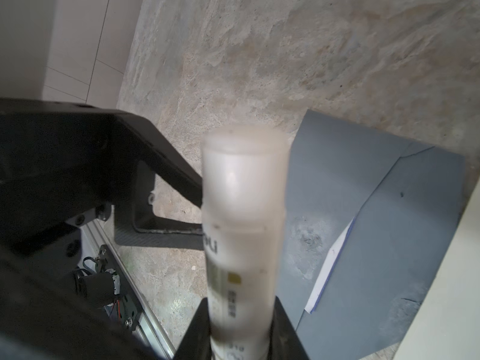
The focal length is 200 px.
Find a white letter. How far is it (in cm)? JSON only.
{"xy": [328, 271], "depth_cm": 19.7}
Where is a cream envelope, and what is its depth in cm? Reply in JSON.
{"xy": [471, 249], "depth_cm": 14.3}
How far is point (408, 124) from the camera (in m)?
0.170
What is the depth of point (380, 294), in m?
0.172
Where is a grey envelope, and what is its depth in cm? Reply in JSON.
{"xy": [378, 249], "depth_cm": 17.5}
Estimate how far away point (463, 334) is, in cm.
14.2
